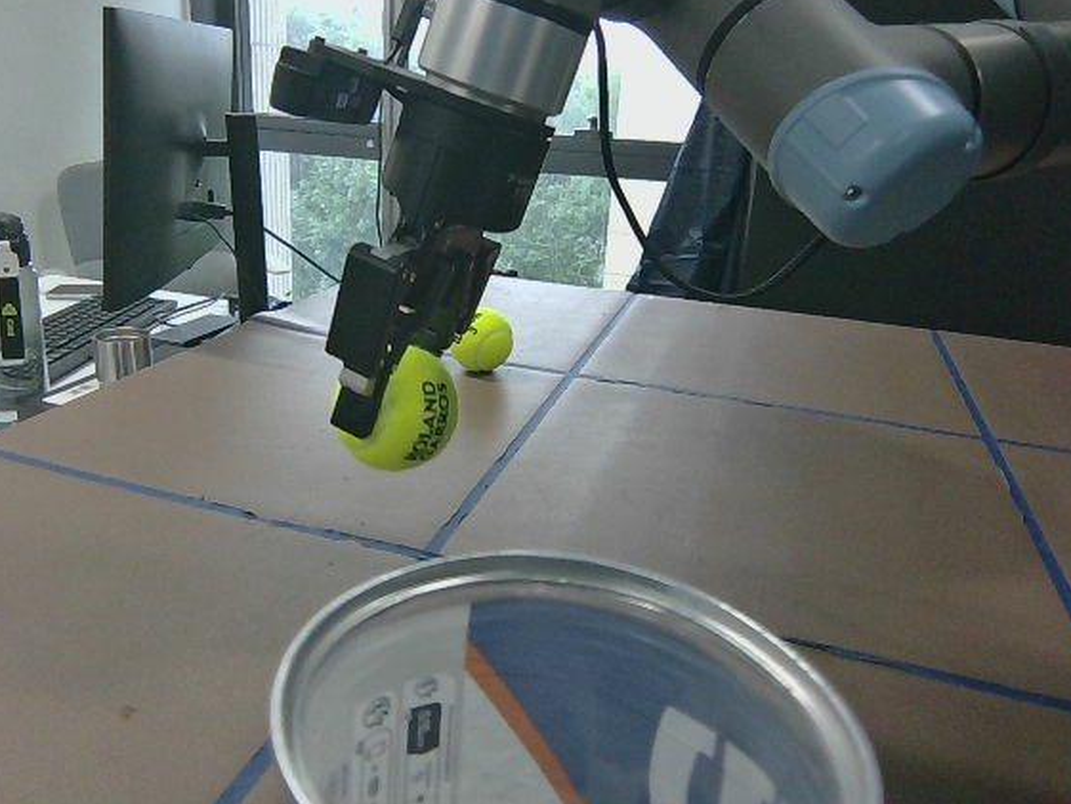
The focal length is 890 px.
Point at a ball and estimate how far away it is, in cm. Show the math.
Position in the image: (415, 423)
Endpoints: (368, 464), (448, 371)
Span in pixels = √((448 - 368)² + (464 - 371)²) = 123 px
True span ≈ 6.6 cm
Depth = focal length × true span / span in pixels = 890 × 6.6 / 123 = 47.8 cm
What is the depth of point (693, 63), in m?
0.423
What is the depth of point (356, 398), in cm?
44.2
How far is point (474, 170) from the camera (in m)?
0.403
